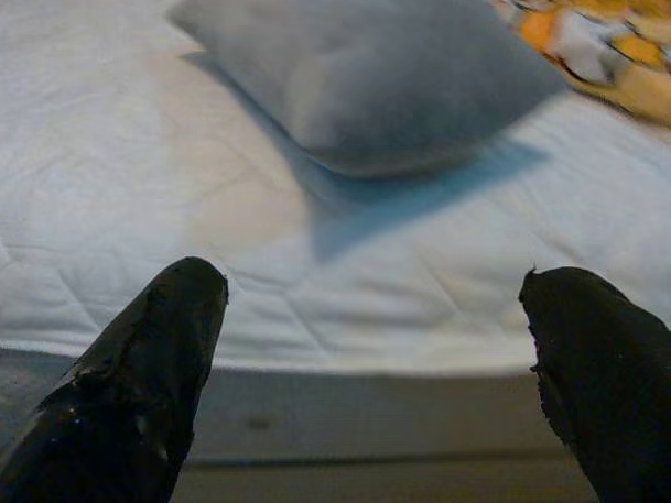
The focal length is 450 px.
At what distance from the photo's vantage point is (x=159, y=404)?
6.6cm

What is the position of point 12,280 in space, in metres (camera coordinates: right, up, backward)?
(-0.255, -0.023, -0.355)

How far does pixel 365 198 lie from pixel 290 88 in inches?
4.65

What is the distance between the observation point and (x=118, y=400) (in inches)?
2.40

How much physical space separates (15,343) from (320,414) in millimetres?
260

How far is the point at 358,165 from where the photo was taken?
320 mm

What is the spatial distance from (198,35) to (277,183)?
248 millimetres

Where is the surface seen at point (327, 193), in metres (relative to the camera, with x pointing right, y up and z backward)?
(-0.007, 0.053, -0.405)

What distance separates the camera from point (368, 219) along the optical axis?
390 mm

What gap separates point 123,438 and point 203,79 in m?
0.570

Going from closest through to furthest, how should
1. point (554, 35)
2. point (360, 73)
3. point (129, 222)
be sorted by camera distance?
point (360, 73) → point (129, 222) → point (554, 35)

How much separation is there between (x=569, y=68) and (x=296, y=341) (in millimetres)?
491

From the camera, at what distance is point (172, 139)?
45.8 centimetres

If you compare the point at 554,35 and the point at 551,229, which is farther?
the point at 554,35

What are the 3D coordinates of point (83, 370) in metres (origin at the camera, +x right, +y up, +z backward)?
(-0.035, -0.017, -0.063)

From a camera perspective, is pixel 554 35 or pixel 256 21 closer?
pixel 256 21

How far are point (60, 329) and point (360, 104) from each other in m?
0.287

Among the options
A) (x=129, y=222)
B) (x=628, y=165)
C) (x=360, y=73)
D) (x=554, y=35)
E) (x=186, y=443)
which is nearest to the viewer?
(x=186, y=443)

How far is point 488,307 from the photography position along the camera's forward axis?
36.5cm

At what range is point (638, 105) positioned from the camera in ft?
1.659

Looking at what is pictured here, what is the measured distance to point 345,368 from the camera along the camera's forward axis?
353 mm

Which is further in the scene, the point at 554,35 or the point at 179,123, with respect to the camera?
the point at 554,35

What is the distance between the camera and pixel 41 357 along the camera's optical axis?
0.362 meters
